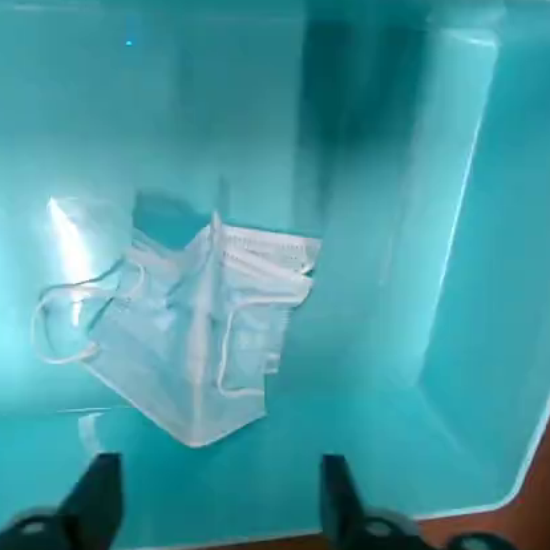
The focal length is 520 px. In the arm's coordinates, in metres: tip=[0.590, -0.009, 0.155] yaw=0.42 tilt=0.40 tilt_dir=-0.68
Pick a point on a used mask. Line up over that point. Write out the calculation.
Used mask: pixel (202, 320)
Where the gripper would land: (193, 305)
Error right in the image: about 0.004 m
Error up in the image: about -0.006 m
Image right, in the arm's axes = (cos(yaw), sin(yaw)) = (cos(0.42), sin(0.42)) = (0.913, 0.408)
Image up, in the arm's axes = (-sin(yaw), cos(yaw)) = (-0.408, 0.913)
Move = error right * image right + error up * image up = 0.004 * (0.913, 0.408) + (-0.006) * (-0.408, 0.913) = (0.006, -0.004) m
Target = tip + move = (0.590, -0.009) + (0.006, -0.004) = (0.596, -0.013) m
Distance to move = sqrt(0.006^2 + (-0.004)^2) = 0.007 m
Already lined up (within 0.02 m)? 0.007 < 0.02, so yes
